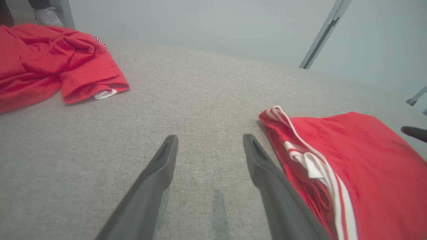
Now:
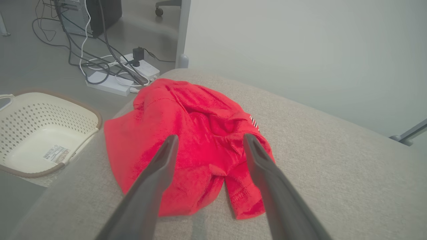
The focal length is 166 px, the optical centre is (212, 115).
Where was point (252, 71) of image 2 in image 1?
[145, 33]
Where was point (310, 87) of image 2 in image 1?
[203, 39]
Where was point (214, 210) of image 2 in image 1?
[45, 104]
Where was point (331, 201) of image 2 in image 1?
[177, 86]
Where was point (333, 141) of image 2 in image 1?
[198, 57]
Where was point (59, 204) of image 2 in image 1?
out of view
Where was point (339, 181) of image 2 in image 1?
[191, 76]
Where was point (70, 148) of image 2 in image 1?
out of view
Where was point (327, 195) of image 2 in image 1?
[175, 83]
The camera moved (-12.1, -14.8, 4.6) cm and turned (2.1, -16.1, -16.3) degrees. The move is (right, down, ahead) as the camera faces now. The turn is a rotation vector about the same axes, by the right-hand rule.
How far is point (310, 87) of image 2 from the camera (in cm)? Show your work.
In image 1: (203, 39)
Lens distortion: small
Without the rotation = (203, 39) rotated by (-2.1, 16.1, 16.3) degrees = (271, 50)
Parallax in x = 271 - 310 = -39 px
Pixels from centre = 271 - 212 = 59 px
Depth = (focal length * move right - pixels from centre * move ahead) / parallax = (166 * (-12.1) - 59 * 4.6) / (-39) = (-2008.6 - 271.4) / (-39) = -2280 / (-39) = 58.5 cm
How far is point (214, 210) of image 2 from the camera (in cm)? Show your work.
In image 1: (45, 104)
Lens distortion: too large to triangulate
Estimated depth ~ 17.3 cm
